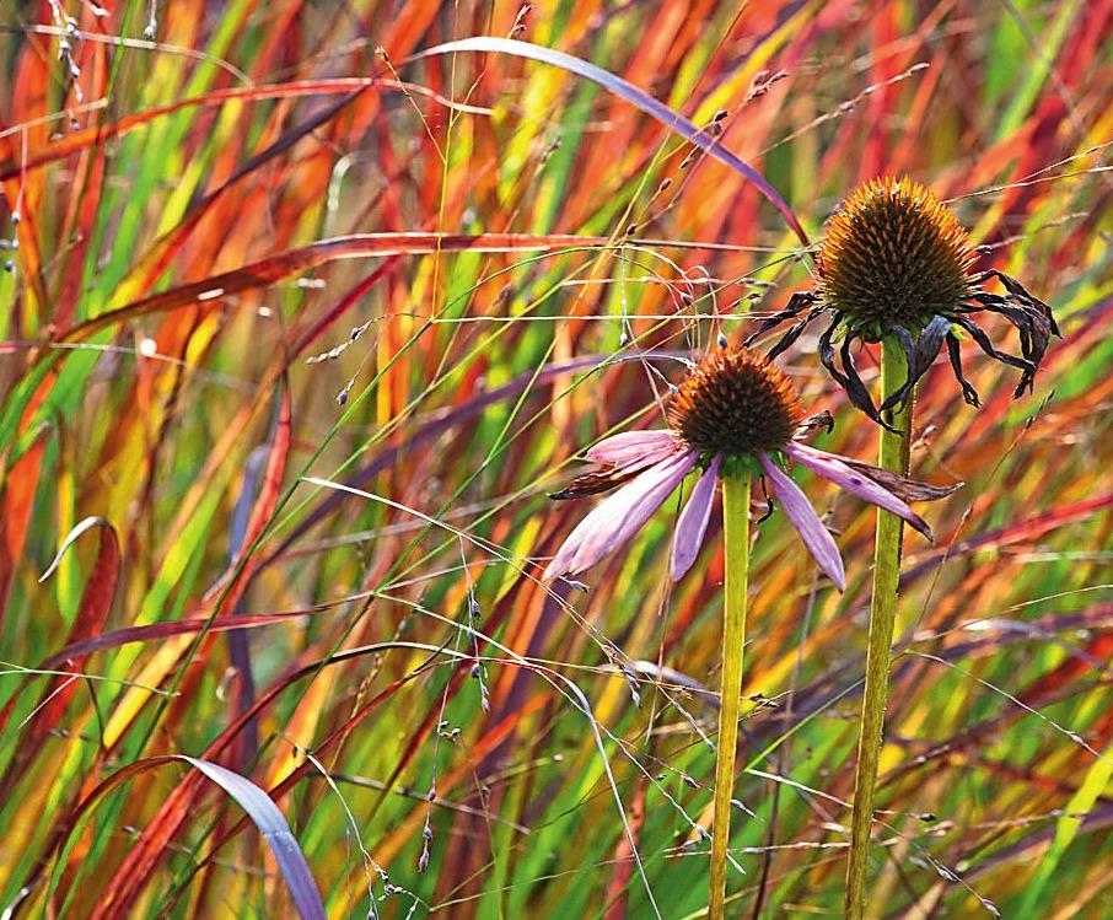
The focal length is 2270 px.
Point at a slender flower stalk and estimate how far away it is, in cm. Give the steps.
Location: (913, 319)
Endpoints: (858, 915), (913, 184)
Size in the image = sqrt((913 - 858)^2 + (915 - 184)^2) = 733 px
True size: about 14.6 cm
Distance from the camera = focal length * true size / size in the image = 2270 * 14.6 / 733 = 45.2 cm
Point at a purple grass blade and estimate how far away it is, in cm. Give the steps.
Location: (629, 95)
Endpoints: (445, 43), (810, 242)
Size in the image = sqrt((810 - 445)^2 + (242 - 43)^2) = 416 px
True size: about 9.3 cm
Distance from the camera = focal length * true size / size in the image = 2270 * 9.3 / 416 = 50.7 cm
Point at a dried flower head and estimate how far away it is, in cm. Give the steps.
Location: (711, 439)
Endpoints: (557, 494), (955, 487)
Size in the image = sqrt((955 - 557)^2 + (494 - 487)^2) = 398 px
True size: about 7.8 cm
Distance from the camera = focal length * true size / size in the image = 2270 * 7.8 / 398 = 44.5 cm
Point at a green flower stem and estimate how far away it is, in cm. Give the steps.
Location: (731, 673)
Endpoints: (716, 916), (738, 471)
Size in the image = sqrt((738 - 716)^2 + (916 - 471)^2) = 446 px
True size: about 8.3 cm
Distance from the camera = focal length * true size / size in the image = 2270 * 8.3 / 446 = 42.2 cm
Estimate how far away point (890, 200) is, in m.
0.489
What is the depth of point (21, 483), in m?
0.649
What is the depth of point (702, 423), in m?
0.443
